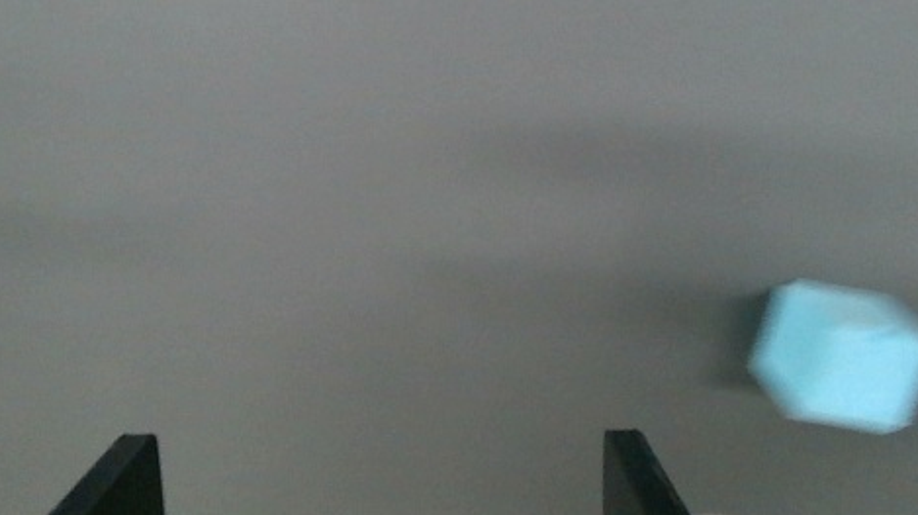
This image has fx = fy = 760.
1. Given the gripper's current pointing direction, how far ahead of the fingertips is the blue block at <846, 357>?
A. 524mm B. 109mm C. 239mm
C. 239mm
2. In the left-right direction, how far is the blue block at <846, 357> from the fingers?
A. left: 233mm B. right: 233mm
B. right: 233mm
